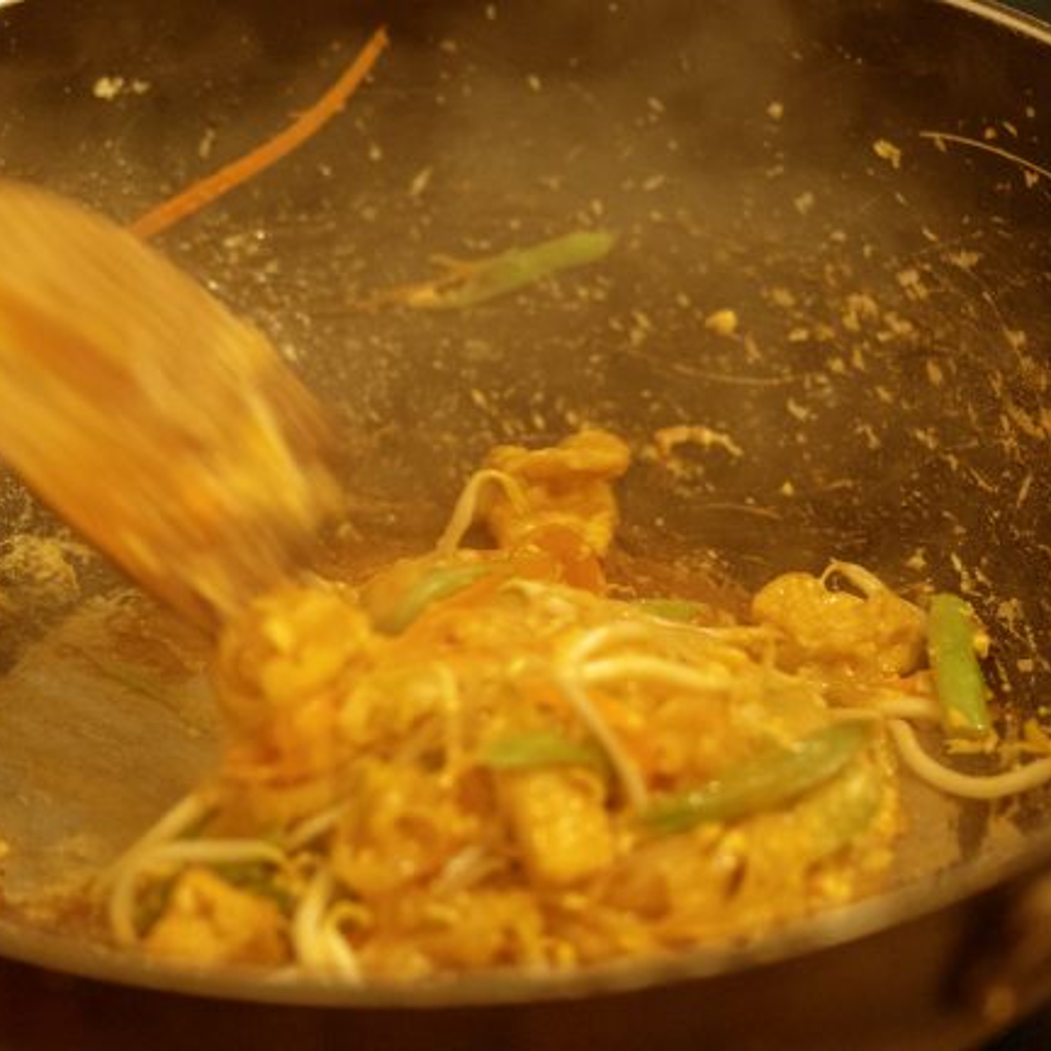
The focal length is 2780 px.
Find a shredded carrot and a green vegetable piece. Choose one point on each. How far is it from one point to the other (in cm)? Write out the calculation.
Shredded carrot: at (266, 147), depth ≈ 47.1 cm
Green vegetable piece: at (760, 782), depth ≈ 39.0 cm
Gap across the image ≈ 12.5 cm
Depth gap = 47.1 − 39.0 = 8.1 cm
Distance = √(gap across the image² + depth gap²) = √(12.5² + 8.1²) = 14.9 cm
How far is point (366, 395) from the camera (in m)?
0.483
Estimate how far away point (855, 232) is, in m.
0.464
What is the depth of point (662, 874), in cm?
37.7
